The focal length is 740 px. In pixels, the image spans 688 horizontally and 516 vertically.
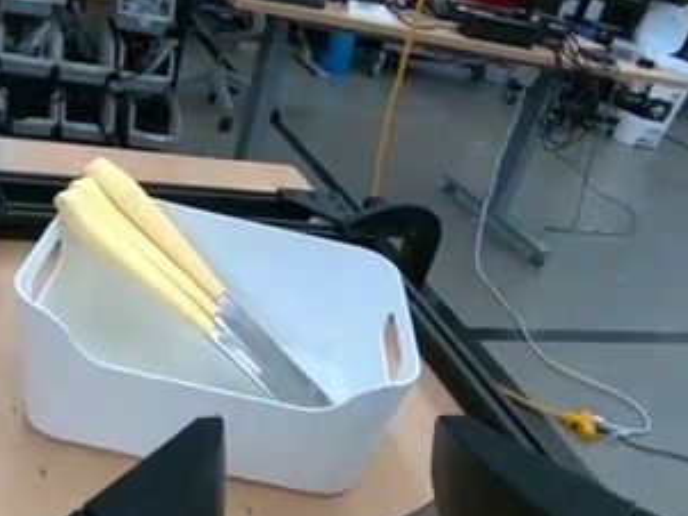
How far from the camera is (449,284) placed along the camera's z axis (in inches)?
102.86

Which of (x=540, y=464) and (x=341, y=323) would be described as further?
(x=341, y=323)

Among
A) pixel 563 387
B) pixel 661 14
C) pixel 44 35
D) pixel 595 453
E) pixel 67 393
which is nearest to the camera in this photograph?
pixel 67 393

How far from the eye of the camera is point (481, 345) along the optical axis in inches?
90.53

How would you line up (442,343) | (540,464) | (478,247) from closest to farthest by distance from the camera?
1. (540,464)
2. (442,343)
3. (478,247)

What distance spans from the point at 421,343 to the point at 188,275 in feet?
0.626

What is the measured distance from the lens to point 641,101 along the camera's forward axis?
133.48 inches

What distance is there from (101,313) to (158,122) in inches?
70.09

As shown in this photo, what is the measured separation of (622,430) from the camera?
2.126 meters

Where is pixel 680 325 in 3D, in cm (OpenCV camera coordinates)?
(122.9, 25.7, 287.6)

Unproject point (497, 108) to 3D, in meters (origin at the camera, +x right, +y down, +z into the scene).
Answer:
(0.943, -0.932, 4.891)

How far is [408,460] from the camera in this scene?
42.4cm

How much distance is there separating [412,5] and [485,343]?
3.604ft

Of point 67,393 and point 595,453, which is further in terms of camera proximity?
point 595,453

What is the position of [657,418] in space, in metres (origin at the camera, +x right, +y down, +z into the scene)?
(0.906, 0.476, 2.243)

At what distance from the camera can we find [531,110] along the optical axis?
9.463 feet

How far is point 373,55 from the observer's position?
14.697ft

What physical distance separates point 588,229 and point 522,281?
875 mm

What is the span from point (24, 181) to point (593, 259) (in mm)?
2959

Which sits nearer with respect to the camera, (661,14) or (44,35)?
(44,35)

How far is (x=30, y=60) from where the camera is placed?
1.803 meters

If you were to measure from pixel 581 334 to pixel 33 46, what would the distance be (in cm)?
192.4

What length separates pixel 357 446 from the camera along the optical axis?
36.1cm
